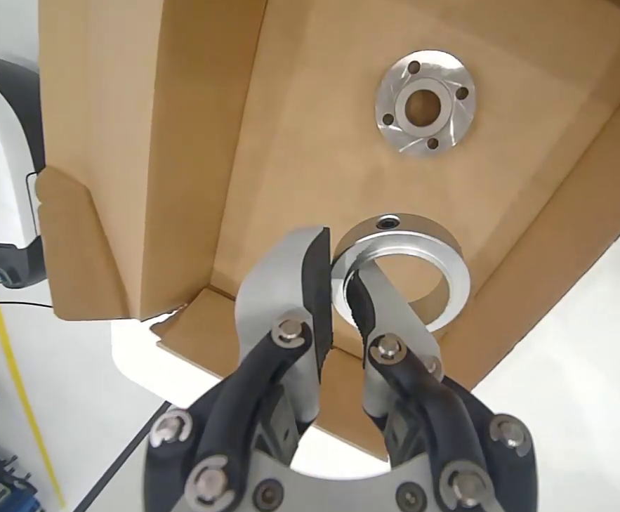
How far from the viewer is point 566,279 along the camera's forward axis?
151 millimetres

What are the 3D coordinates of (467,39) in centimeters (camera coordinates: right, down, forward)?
(8.2, -11.4, 16.8)

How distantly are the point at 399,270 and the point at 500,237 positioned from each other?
0.070 metres

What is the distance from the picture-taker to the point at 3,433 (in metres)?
2.929

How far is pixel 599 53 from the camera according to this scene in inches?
5.85

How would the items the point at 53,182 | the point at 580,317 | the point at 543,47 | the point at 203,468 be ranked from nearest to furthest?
the point at 203,468
the point at 543,47
the point at 580,317
the point at 53,182

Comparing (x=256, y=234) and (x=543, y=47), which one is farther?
(x=256, y=234)

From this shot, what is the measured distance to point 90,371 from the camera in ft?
6.411

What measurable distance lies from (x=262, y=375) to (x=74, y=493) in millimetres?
4099

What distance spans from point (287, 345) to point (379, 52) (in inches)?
6.96

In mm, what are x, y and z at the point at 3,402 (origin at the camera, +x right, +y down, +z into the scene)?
(-2401, 1144, 2637)

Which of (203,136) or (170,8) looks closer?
(170,8)

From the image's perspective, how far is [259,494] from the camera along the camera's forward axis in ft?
0.200

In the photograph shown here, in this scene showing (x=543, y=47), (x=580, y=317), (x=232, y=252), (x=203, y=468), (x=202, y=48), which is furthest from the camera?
(x=232, y=252)

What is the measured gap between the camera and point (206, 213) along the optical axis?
262mm

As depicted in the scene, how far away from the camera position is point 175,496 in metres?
0.064

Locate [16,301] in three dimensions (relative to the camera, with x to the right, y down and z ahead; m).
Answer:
(-1.599, 0.247, 1.875)

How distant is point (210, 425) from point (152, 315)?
0.236 metres

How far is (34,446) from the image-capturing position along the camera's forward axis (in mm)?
2791

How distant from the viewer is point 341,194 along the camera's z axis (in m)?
0.233

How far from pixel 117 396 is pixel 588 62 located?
2388 mm

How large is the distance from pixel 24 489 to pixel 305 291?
4.670m

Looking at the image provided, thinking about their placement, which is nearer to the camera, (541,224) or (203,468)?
(203,468)
